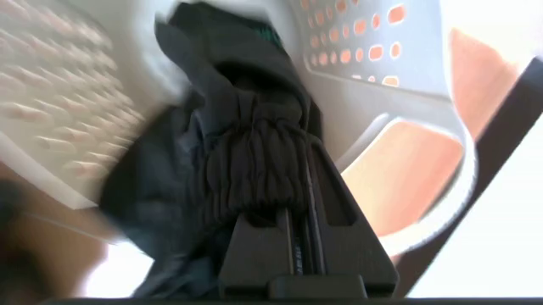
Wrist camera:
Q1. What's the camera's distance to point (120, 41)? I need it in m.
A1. Roughly 0.402 m

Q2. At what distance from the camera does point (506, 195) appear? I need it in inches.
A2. Roughly 20.8 in

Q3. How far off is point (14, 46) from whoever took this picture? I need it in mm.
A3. Roughly 244 mm

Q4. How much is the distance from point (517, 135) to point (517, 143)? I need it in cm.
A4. Roughly 1.7 cm

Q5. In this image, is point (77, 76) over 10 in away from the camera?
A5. Yes

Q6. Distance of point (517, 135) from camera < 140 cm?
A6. Yes

